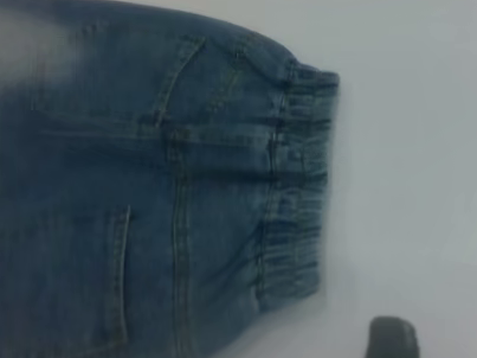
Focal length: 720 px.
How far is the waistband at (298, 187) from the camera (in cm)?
54.3
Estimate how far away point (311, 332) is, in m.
0.475
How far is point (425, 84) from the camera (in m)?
0.612
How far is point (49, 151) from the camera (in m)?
0.543
